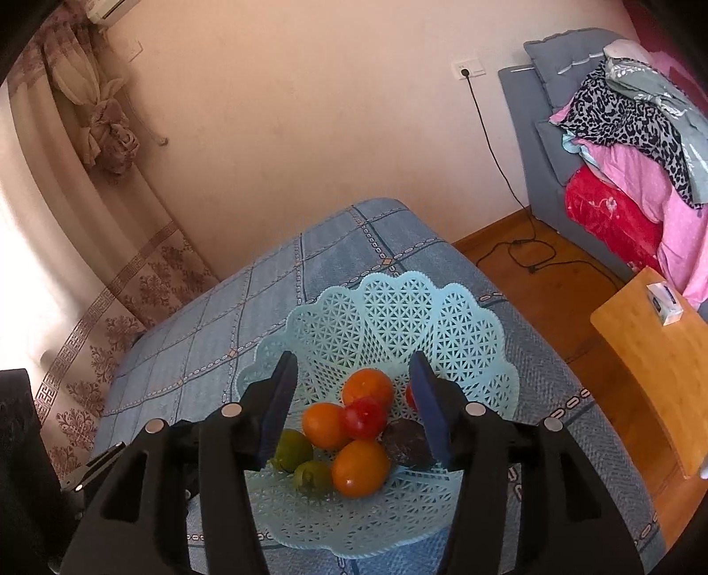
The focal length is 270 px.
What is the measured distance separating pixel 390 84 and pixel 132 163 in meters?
1.148

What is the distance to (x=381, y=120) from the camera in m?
0.988

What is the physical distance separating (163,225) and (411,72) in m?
1.289

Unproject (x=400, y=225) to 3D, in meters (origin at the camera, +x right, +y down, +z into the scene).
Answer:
(0.074, -0.097, 0.393)

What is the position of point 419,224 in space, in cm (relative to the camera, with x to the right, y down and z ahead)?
(9.8, -9.4, 37.7)

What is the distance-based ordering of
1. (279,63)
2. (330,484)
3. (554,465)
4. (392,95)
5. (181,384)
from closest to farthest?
(554,465) → (330,484) → (181,384) → (279,63) → (392,95)

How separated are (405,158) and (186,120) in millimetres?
989

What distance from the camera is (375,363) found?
0.776 ft

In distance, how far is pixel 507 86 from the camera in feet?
2.860

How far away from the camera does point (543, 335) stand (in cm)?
84.3

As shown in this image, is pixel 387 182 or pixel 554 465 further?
pixel 387 182

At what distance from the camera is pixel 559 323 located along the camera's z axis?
0.836 metres

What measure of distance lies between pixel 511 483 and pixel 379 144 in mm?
1195

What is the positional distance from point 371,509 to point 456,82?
4.609ft

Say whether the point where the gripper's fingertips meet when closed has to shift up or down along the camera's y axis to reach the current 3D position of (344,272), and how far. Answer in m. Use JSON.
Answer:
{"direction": "up", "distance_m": 0.060}

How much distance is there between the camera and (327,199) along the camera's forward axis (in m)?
1.155

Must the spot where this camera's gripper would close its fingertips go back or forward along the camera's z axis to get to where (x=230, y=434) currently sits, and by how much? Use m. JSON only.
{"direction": "back", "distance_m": 0.063}

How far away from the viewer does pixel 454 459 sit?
2.45 inches

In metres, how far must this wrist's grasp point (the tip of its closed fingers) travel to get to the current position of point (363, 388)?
0.063

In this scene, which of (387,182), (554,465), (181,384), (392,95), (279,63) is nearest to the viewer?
(554,465)

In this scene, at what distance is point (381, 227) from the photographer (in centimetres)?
41.2

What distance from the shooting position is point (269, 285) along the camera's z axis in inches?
18.01

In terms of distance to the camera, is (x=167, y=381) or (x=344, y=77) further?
(x=344, y=77)

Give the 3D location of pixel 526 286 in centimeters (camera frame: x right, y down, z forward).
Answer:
(78.8, -1.8, 104.4)

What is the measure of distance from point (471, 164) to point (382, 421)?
1.331m

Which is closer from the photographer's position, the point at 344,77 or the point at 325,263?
the point at 325,263

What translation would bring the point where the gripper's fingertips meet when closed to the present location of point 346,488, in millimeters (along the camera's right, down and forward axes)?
(-4, 87, 9)
